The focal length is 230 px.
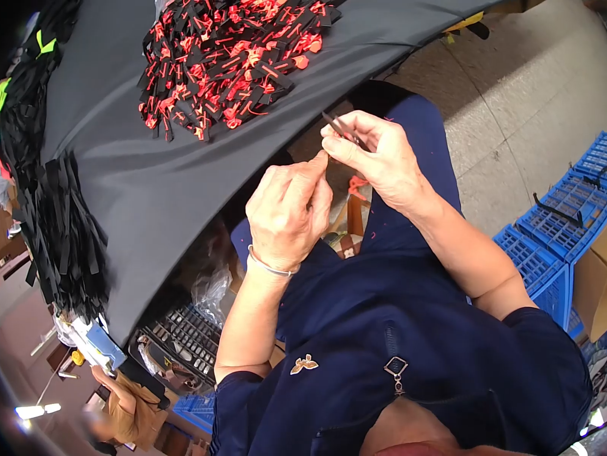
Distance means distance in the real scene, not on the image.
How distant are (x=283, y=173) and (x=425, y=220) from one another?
158 mm

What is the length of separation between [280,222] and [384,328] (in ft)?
0.49

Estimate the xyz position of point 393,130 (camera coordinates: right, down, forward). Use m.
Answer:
(0.088, -0.097, 0.205)

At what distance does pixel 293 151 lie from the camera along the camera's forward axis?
0.840 feet

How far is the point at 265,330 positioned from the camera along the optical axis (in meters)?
0.28

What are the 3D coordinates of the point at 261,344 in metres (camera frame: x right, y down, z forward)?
(-0.059, 0.157, 0.287)

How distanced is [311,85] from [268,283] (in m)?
0.22

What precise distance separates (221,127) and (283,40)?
0.13 m

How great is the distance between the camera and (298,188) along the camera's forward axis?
0.20 meters

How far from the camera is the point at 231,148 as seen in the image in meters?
0.26

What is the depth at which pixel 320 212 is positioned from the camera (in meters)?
0.23

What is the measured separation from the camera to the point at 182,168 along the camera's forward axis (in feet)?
0.92

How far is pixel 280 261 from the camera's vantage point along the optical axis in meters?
0.24

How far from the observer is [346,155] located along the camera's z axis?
0.700ft

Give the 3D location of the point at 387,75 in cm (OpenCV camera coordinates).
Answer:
(32.2, -61.7, 75.0)

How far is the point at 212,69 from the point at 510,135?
124.5 centimetres

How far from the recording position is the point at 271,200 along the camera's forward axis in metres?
0.21

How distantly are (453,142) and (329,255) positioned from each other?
865 mm
